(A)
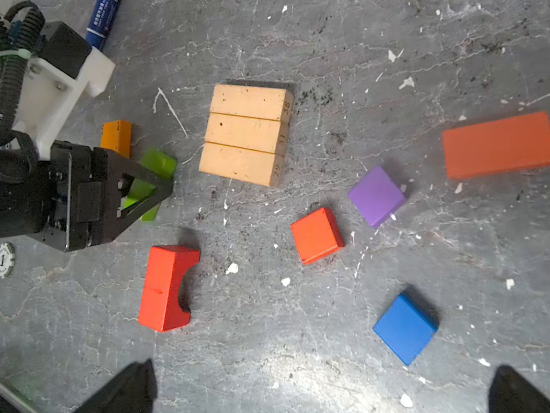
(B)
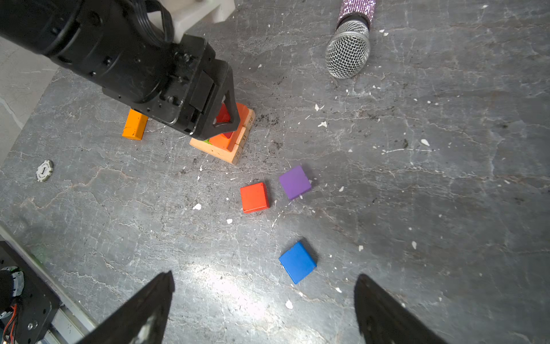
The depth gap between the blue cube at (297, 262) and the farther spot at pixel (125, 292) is 6 cm.
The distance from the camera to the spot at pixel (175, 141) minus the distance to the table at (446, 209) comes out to 11 cm.
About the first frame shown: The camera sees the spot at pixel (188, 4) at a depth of 36 cm.
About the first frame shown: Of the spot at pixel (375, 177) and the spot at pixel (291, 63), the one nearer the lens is the spot at pixel (375, 177).
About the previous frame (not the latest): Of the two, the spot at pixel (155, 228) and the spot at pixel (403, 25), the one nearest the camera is the spot at pixel (403, 25).
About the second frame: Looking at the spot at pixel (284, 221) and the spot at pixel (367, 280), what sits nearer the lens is the spot at pixel (367, 280).
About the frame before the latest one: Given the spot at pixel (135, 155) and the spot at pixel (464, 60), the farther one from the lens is the spot at pixel (135, 155).
